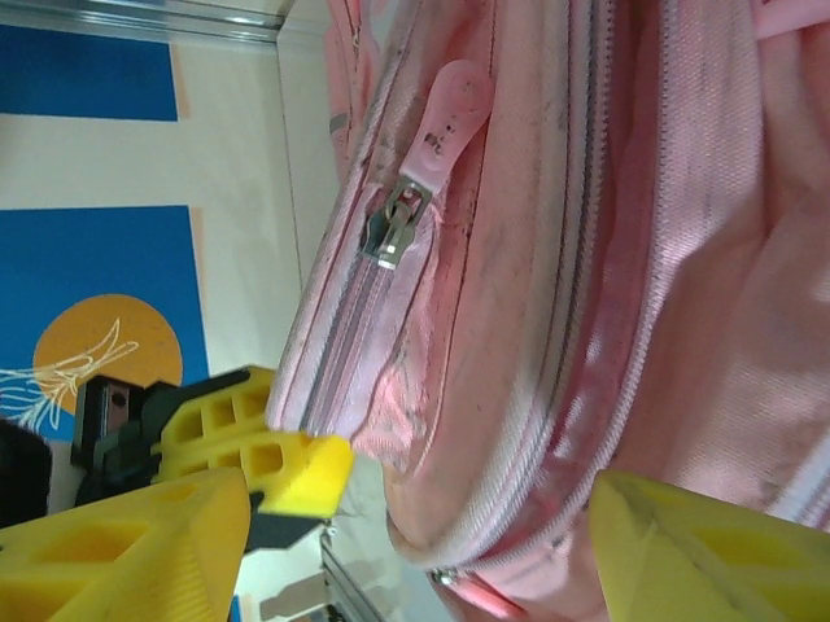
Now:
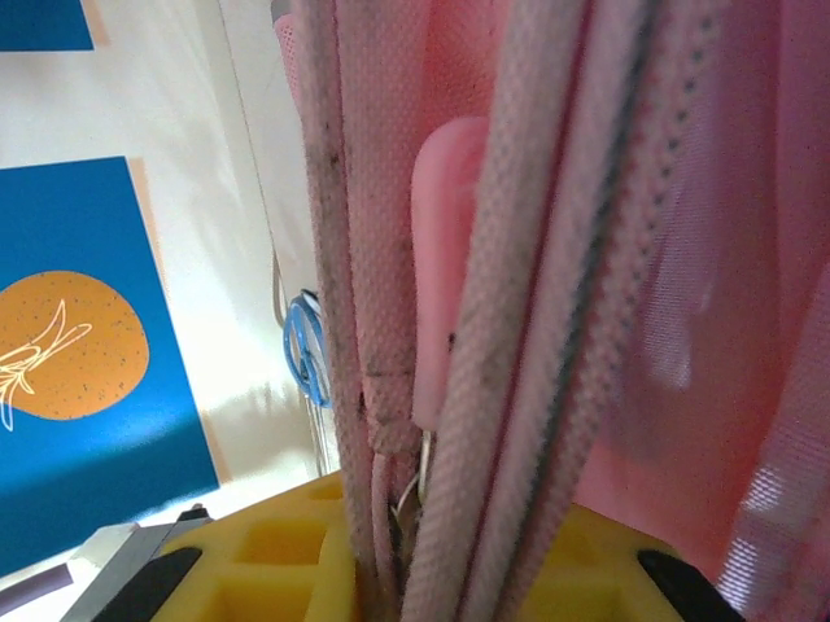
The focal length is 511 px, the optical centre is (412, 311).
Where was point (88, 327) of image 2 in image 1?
[135, 345]
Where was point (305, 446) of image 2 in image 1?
hidden
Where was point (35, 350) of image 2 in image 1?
[88, 360]
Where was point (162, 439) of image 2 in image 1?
hidden
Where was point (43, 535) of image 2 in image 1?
hidden
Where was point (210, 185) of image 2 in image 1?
[254, 235]
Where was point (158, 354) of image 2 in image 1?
[190, 375]
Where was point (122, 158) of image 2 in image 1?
[185, 207]
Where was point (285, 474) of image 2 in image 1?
hidden
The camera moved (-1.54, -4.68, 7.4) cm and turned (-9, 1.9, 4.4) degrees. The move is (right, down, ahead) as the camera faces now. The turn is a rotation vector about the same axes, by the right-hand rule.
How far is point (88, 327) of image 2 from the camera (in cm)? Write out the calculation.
Match in image 1: (135, 345)
Lens distortion: small
With the camera's turn undone = (135, 345) rotated by (9, -1.9, -4.4) degrees = (113, 287)
Parallax in y = 287 - 327 = -40 px
Pixels from centre = 287 - 311 = -24 px
Depth = (focal length * move down - pixels from centre * move ahead) / parallax = (511 * (-4.68) - (-24) * 7.4) / (-40) = (-2391.48 - (-177.6)) / (-40) = -2213.88 / (-40) = 55.3 cm
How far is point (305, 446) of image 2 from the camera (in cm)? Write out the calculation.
Match in image 1: hidden, so can't triangulate
Depth ~ 70.5 cm
